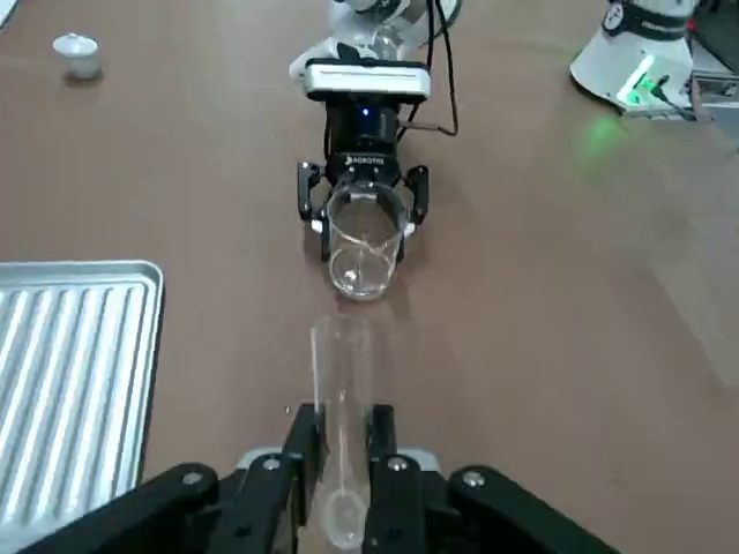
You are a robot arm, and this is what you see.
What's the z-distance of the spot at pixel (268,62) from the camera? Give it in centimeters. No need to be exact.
The spot at pixel (268,62) sits about 71 centimeters away.
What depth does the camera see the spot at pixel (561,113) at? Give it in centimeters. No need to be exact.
The spot at pixel (561,113) sits about 76 centimeters away.
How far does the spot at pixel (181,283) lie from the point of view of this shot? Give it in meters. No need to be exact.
Roughly 0.45 meters from the viewpoint.
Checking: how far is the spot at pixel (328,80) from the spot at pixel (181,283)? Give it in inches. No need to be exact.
~10 inches
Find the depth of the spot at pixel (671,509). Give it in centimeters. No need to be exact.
I'd say 40 centimeters.
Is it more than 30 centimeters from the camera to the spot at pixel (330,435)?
nope
